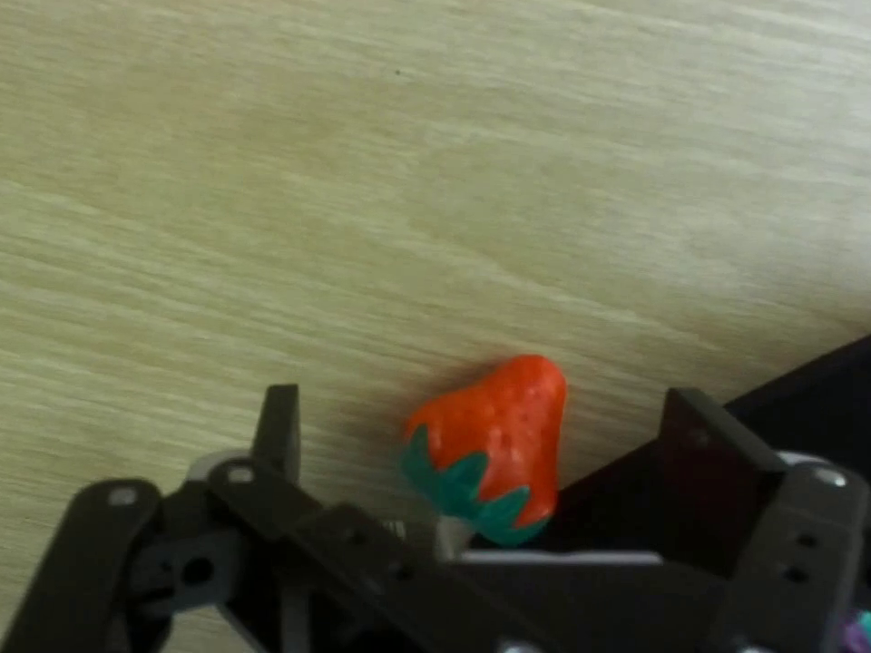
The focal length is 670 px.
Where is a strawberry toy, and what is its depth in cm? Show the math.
Location: (482, 433)
Opposite edges: (474, 527), (489, 374)
Size in pixels = √((489 − 474)² + (527 − 374)²) = 154 px
True size ≈ 4.0 cm
Depth = focal length × true size ÷ size in pixels = 670 × 4.0 ÷ 154 = 17.4 cm
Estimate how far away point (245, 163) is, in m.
0.178
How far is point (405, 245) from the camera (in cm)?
18.5
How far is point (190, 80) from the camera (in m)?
0.171
